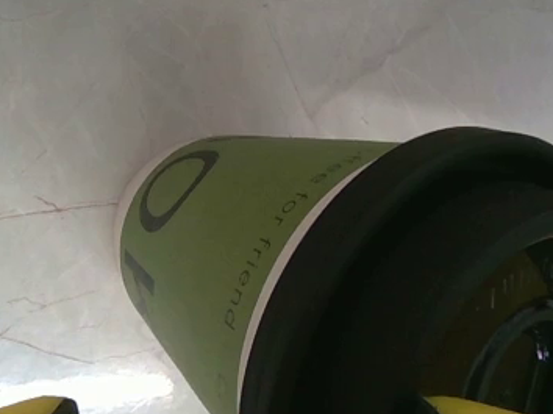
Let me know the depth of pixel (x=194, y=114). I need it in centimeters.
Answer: about 19.2 cm
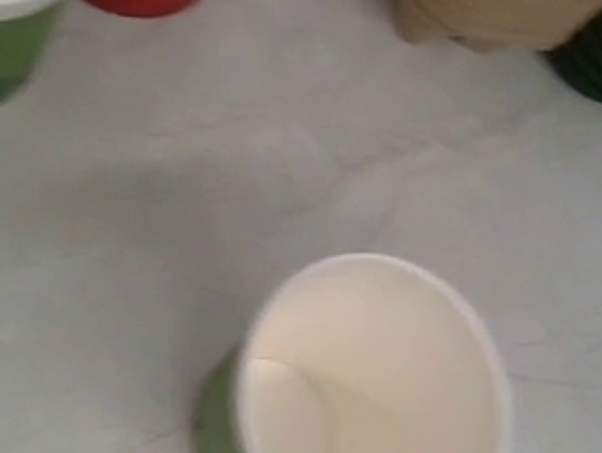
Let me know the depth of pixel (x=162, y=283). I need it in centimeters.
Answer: about 34.7 cm
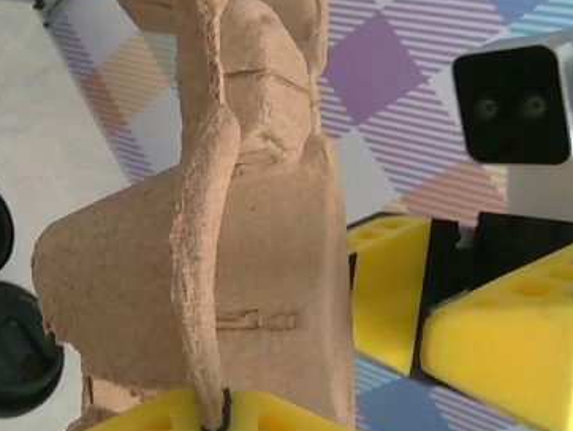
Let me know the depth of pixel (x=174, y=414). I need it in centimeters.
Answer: about 8.1 cm
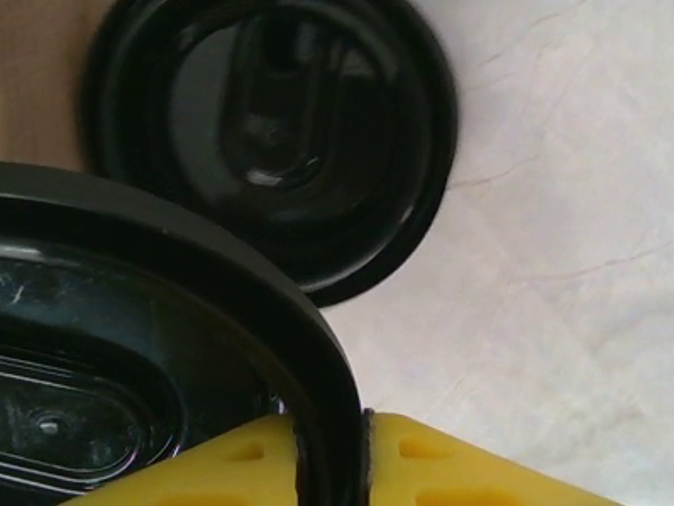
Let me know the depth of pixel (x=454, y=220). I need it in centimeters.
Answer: about 20.4 cm
